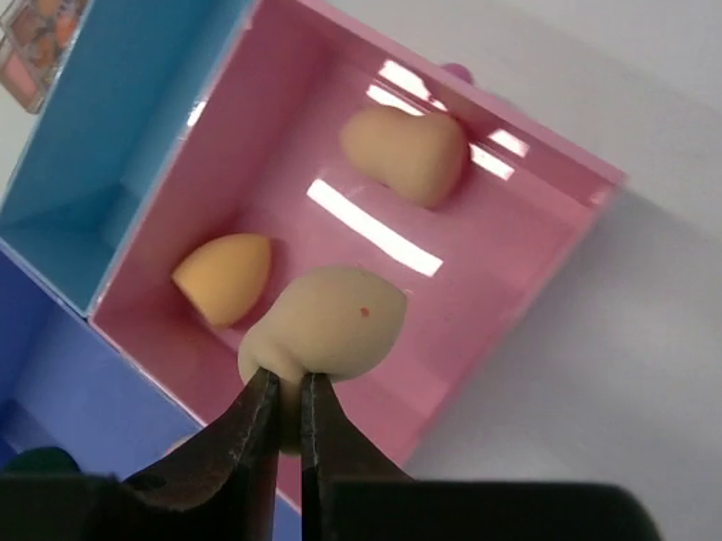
From where the picture was taken, the peach egg-shaped sponge seen at column 224, row 275 is about 26.7 centimeters away.
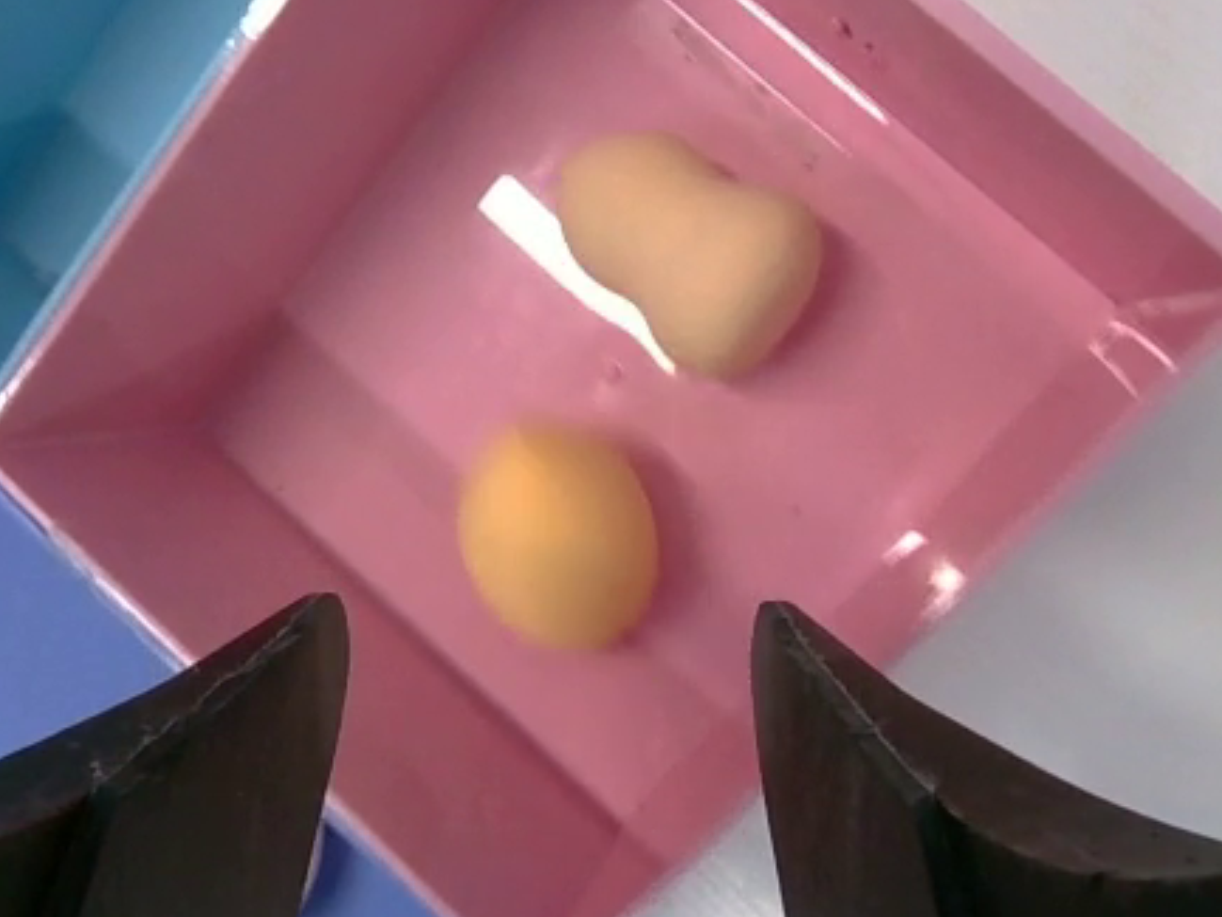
From where the picture was taken, the peach egg-shaped sponge seen at column 557, row 520 is about 21.8 centimeters away.
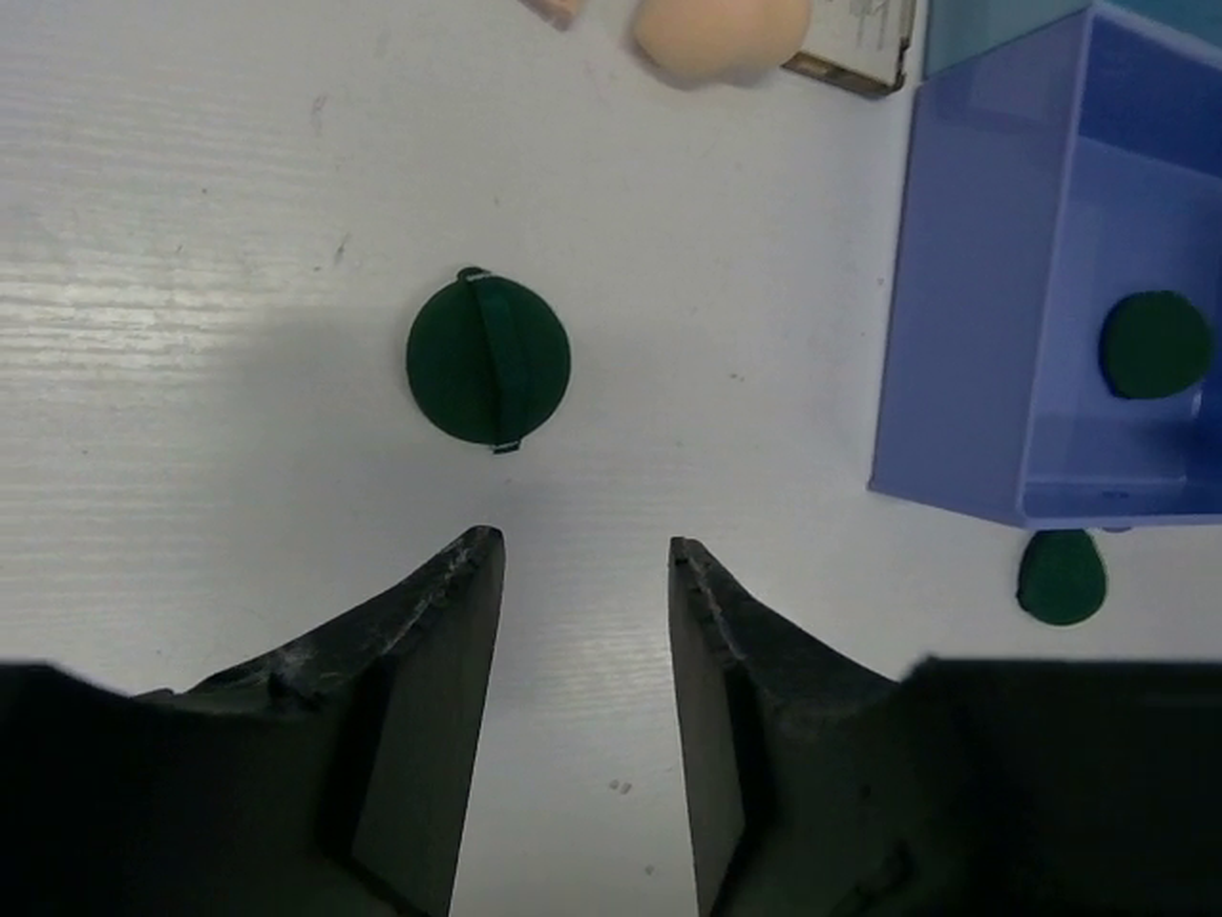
From where the picture was taken, the peach egg-shaped sponge is about 23.1 centimeters away.
